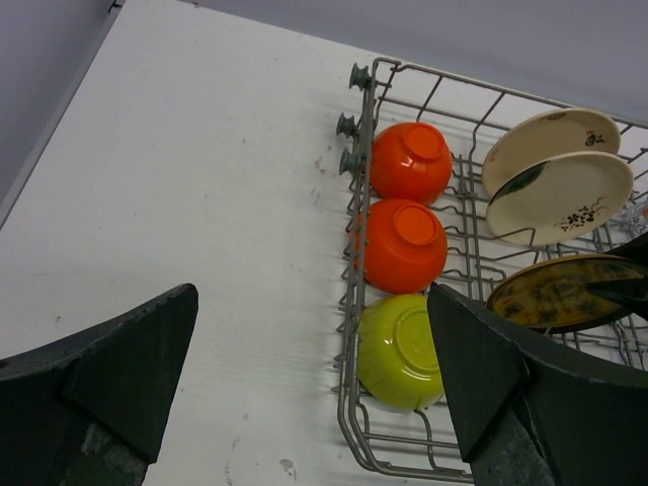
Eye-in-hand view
[request] Say someone nudges the round beige plate near 552,134 straight away from the middle of the picture. Would it slide left or right?
[reply] right
[request] Pulling the round beige plate near 552,134 toward the side edge of the photo it's closest to: right or left?
[reply] right
